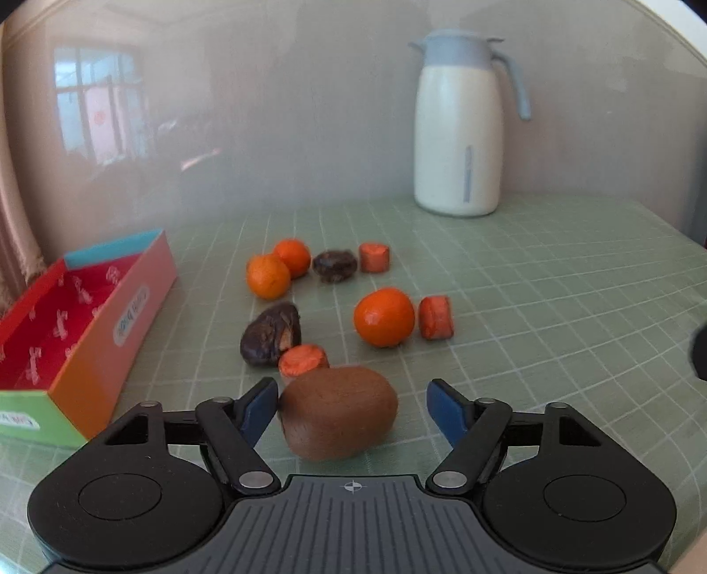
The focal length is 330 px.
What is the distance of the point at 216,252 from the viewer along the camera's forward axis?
1.240 feet

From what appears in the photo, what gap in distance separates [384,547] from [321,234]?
0.38m

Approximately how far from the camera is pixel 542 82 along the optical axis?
1.378ft

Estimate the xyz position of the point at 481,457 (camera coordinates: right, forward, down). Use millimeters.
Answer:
(30, 67, 36)

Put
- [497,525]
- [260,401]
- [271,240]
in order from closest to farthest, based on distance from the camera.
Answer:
[497,525]
[260,401]
[271,240]

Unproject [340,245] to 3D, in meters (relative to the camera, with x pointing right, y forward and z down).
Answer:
(-0.015, 0.370, -0.067)

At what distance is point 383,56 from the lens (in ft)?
1.30

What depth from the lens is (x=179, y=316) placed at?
274mm

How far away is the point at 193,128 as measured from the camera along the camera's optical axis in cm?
41.8

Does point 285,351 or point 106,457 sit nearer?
point 106,457

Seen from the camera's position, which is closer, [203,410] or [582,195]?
[203,410]

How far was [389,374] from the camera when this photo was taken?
20.9 cm

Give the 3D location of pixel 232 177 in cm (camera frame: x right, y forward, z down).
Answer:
(-19.2, 47.3, -20.2)

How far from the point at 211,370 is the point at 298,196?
0.36 metres

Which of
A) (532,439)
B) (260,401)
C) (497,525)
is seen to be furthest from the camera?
(260,401)

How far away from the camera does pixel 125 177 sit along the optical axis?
43.4 cm

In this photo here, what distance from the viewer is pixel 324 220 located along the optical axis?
17.06 inches

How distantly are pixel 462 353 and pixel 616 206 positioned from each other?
0.57 m

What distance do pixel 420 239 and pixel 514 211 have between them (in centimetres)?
18.6

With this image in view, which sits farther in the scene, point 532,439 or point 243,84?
point 243,84

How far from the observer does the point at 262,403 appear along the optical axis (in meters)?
0.12

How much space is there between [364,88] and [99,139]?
454 millimetres

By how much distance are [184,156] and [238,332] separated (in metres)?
0.36
